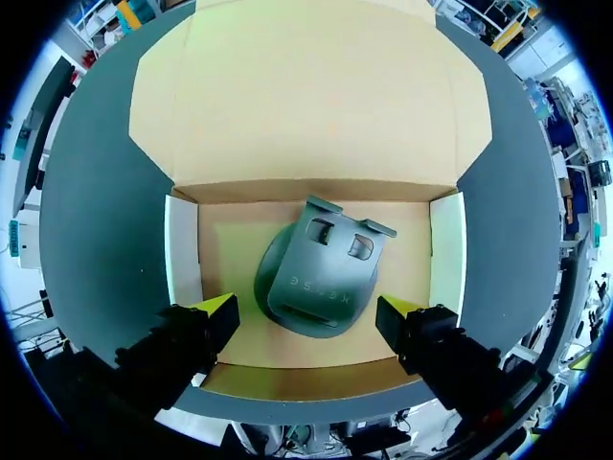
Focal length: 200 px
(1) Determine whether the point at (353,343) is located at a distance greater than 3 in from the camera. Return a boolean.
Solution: True
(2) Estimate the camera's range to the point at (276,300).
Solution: 11.8 cm
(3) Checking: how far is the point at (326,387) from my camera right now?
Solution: 10.9 cm
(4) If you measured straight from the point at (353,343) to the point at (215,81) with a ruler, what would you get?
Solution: 20.0 cm
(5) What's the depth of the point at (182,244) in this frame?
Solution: 11.7 cm
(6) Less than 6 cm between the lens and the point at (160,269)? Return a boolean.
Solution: False
